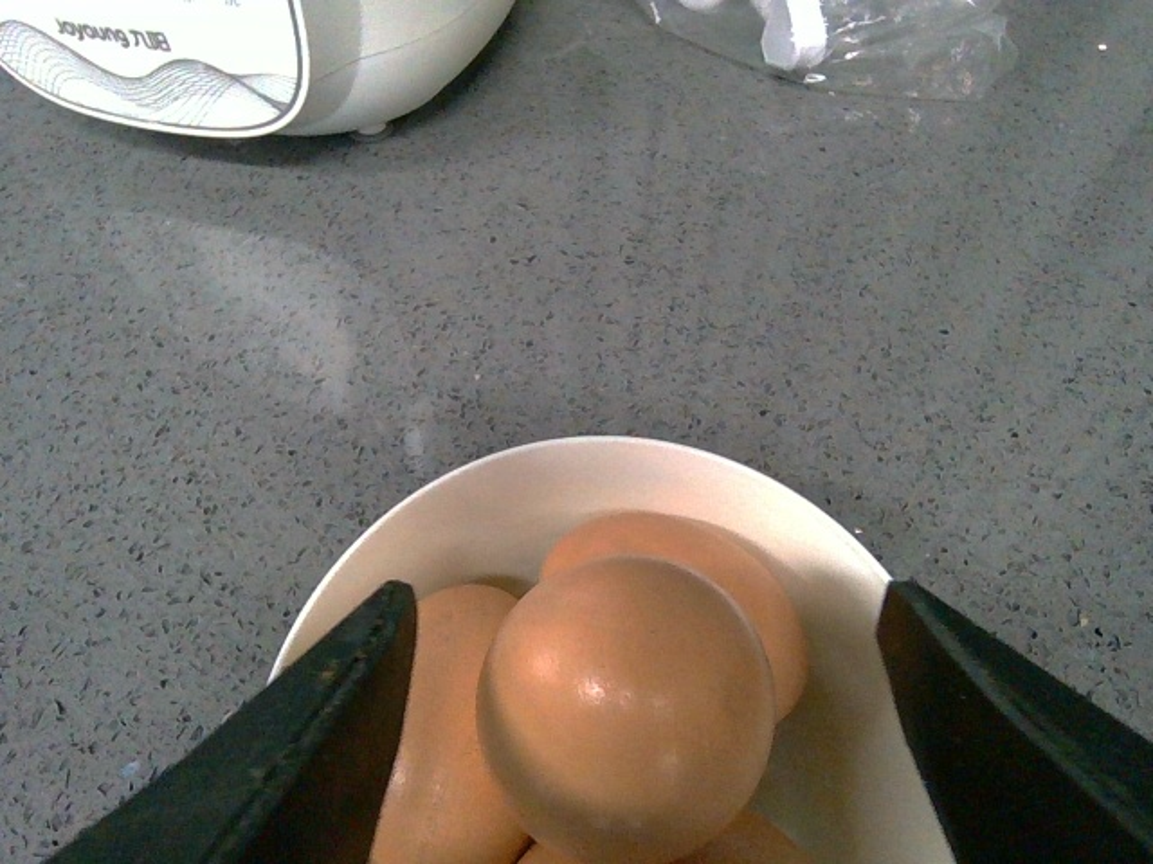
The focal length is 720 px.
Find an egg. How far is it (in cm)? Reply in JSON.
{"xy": [626, 715], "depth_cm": 8.6}
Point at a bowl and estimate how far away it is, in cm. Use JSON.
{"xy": [494, 504], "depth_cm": 14.7}
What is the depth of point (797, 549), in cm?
13.9
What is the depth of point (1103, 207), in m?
0.272
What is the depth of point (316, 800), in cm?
7.0
